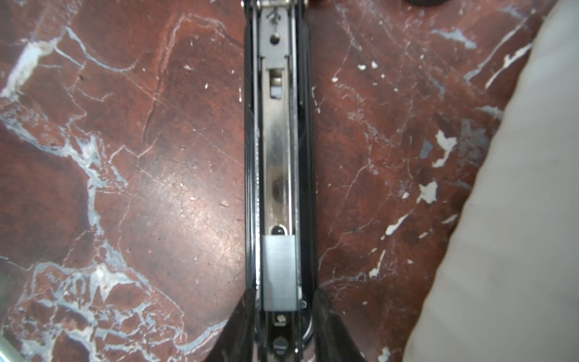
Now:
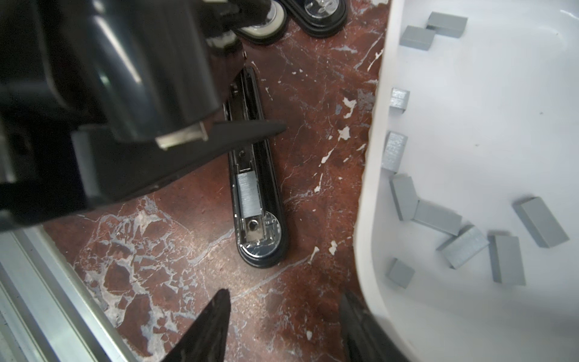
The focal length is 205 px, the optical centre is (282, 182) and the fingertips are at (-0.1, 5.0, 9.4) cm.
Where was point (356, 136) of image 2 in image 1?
[446, 200]
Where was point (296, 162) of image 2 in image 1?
[348, 226]
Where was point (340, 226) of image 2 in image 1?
[397, 330]
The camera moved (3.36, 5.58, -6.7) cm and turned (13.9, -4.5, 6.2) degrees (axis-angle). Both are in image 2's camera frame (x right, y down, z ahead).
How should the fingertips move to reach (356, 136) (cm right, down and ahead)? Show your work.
Same point in image 1: (446, 200)
Lens distortion: small
With the camera's turn undone = (446, 200) rotated by (-13.9, 4.5, -6.2) degrees = (486, 234)
Shift in x = 486 − 356 = 130 px
Pixels from centre = 486 − 282 = 204 px
Depth = (focal length × move right − pixels from centre × move ahead) ÷ shift = (205 × 3.36 − 204 × (-6.7)) ÷ 130 = (688.8 − (-1366.8)) ÷ 130 = 2055.6 ÷ 130 = 15.8 cm
Right of the camera ≈ 5.8 cm
Down from the camera ≈ -3.3 cm
From the fingertips = (right, down, depth) − fingertips = (5.8, -3.3, 15.8) − (-0.1, 5.0, 9.4) = (5.9, -8.3, 6.4) cm
Between the fingers? no
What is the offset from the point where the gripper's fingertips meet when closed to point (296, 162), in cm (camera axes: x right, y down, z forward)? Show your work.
Same point in image 1: (348, 226)
Lens distortion: small
With the camera's turn undone = (348, 226) rotated by (-13.9, 4.5, -6.2) degrees = (381, 275)
Shift in y = 275 − 162 = 113 px
Pixels from centre = 275 − 182 = 93 px
Depth = (focal length × move down − pixels from centre × move ahead) ÷ shift = (205 × 5.58 − 93 × (-6.7)) ÷ 113 = (1143.9 − (-623.1)) ÷ 113 = 1767 ÷ 113 = 15.6 cm
Right of the camera = (x − centre x) × depth ÷ focal length = (296 − 282) × 15.6 ÷ 205 = 1.1 cm
Down from the camera = (y − centre y) × depth ÷ focal length = (162 − 182) × 15.6 ÷ 205 = -1.5 cm
From the fingertips = (right, down, depth) − fingertips = (1.1, -1.5, 15.6) − (-0.1, 5.0, 9.4) = (1.2, -6.5, 6.2) cm
Between the fingers? no
